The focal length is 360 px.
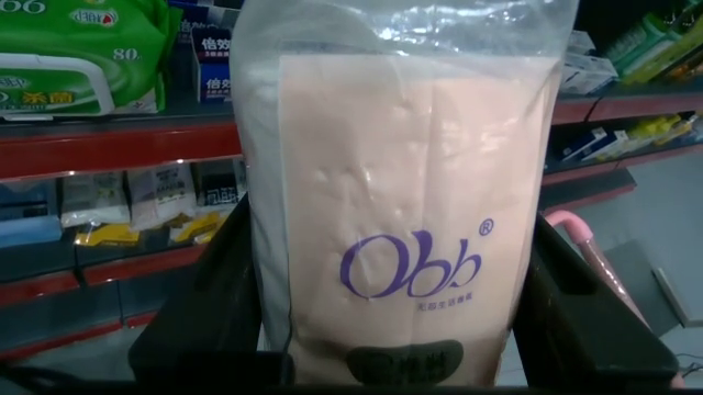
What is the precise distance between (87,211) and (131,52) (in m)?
0.47

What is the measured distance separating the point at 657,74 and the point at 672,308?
64.05 inches

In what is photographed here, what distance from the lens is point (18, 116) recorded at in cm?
27.0

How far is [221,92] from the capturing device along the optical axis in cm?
34.5

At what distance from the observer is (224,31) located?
32.9 centimetres

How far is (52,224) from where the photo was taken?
1.937ft

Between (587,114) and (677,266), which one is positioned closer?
(587,114)

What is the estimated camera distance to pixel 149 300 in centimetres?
99.0

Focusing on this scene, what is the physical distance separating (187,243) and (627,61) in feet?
2.86

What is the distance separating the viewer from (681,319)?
1735 mm

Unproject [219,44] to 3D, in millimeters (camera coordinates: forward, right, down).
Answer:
(319, -111, -140)

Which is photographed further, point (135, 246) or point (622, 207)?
point (622, 207)

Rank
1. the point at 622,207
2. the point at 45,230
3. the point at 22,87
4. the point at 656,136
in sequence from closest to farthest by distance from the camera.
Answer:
1. the point at 22,87
2. the point at 45,230
3. the point at 656,136
4. the point at 622,207

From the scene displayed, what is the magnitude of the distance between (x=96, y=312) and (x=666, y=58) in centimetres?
140.5

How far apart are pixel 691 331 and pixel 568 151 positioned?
1.42 metres

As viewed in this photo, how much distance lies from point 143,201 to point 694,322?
92.07 inches

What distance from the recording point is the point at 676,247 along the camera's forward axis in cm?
194.7

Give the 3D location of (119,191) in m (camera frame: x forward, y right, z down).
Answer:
(0.639, -0.399, -0.019)

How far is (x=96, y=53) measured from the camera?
24.1 centimetres

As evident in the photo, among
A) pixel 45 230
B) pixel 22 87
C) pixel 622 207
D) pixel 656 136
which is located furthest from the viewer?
pixel 622 207

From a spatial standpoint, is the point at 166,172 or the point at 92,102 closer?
the point at 92,102

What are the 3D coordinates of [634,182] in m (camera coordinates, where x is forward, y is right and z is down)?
(1.785, 1.446, -0.100)

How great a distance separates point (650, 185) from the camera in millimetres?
2029
